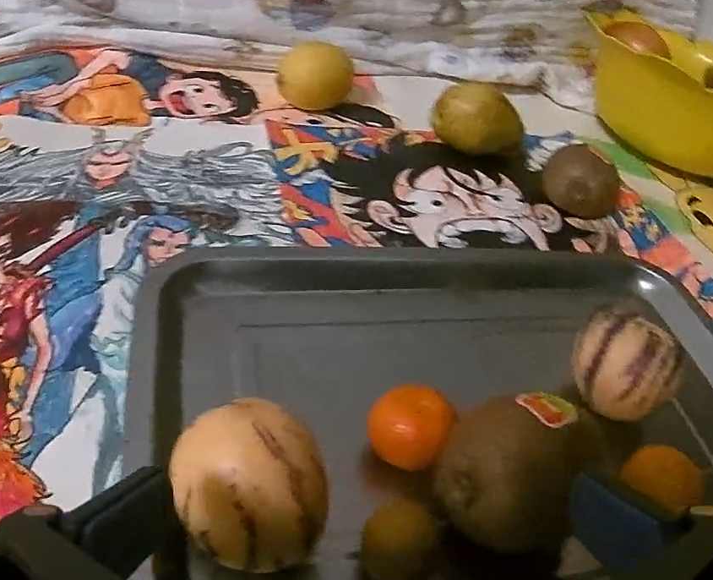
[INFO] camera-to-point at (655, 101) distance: 46.3 centimetres
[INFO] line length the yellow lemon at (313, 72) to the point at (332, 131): 4.9 centimetres
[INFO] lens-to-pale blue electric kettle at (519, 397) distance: not in view
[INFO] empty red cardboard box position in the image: not in this picture
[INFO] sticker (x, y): (548, 410)
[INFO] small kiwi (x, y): (398, 541)
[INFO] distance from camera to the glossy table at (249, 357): not in the image
